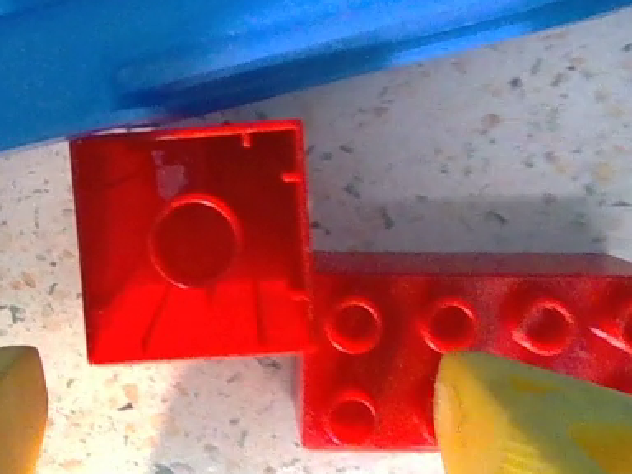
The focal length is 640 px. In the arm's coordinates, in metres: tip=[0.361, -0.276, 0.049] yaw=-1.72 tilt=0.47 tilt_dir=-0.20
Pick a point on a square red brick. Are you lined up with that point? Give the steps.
Square red brick: pixel (193, 242)
Spot straight below the gripper: (235, 317)
Error right in the image ~ -0.006 m
Error up in the image ~ 0.021 m
Image right, in the arm's axes = (cos(yaw), sin(yaw)) = (cos(-1.72), sin(-1.72)) = (-0.149, -0.989)
Image up, in the arm's axes = (-sin(yaw), cos(yaw)) = (0.989, -0.149)
Move = error right * image right + error up * image up = -0.006 * (-0.149, -0.989) + 0.021 * (0.989, -0.149) = (0.022, 0.003) m
Goal = tip + move = (0.361, -0.276) + (0.022, 0.003) = (0.383, -0.273) m
Length of the move = sqrt(0.022**2 + 0.003**2) = 0.022 m
Lined up (within 0.02 m)? 0.022 >= 0.02, so no
